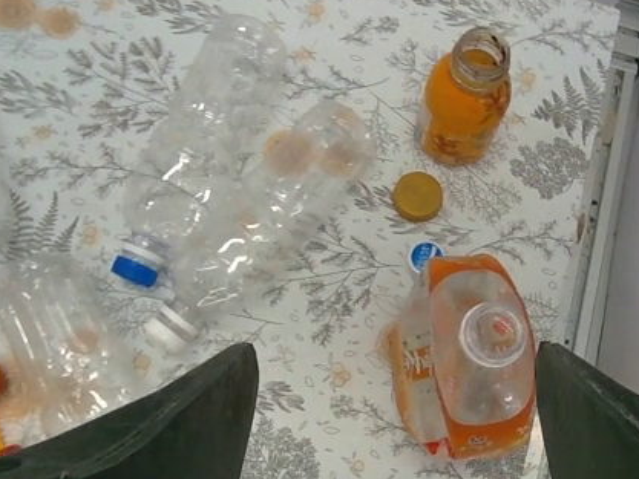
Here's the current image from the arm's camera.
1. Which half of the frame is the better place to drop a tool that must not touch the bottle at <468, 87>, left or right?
Left
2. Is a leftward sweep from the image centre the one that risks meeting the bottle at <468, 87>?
No
